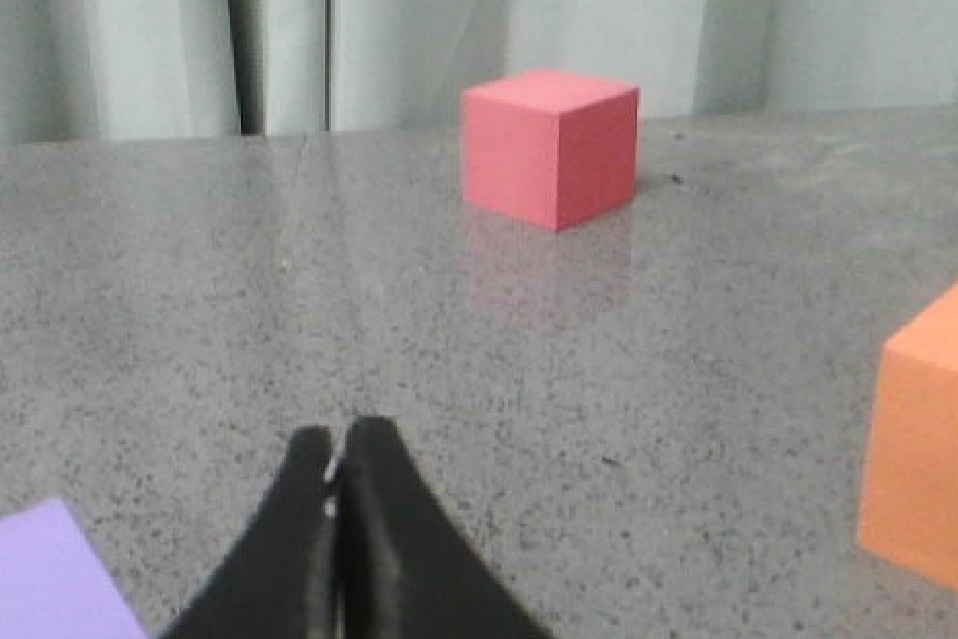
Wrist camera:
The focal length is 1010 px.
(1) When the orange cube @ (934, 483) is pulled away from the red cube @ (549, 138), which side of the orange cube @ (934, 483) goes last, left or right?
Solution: left
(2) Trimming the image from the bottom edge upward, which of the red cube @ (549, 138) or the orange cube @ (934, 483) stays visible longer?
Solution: the red cube
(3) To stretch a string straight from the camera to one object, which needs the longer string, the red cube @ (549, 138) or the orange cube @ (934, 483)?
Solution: the red cube
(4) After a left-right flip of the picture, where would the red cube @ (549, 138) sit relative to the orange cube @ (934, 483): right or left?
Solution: right
